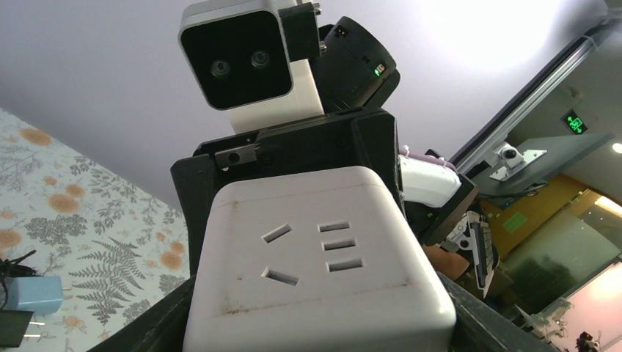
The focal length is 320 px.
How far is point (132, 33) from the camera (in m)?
0.60
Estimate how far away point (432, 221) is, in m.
0.47
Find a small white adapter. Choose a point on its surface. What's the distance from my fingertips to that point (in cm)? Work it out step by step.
Where the fingertips would meet: at (318, 289), depth ~ 9.5 cm
Small white adapter: at (318, 281), depth ~ 6.7 cm
Forward = object depth - fingertip depth = 6.7 - 9.5 = -2.8 cm
Right of the fingertips ~ 0.0 cm
Down from the fingertips ~ -1.2 cm
Total distance = sqrt(forward**2 + right**2 + down**2) = sqrt((-2.8)**2 + 0.0**2 + (-1.2)**2) = 3.0 cm
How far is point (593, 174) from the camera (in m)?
3.60
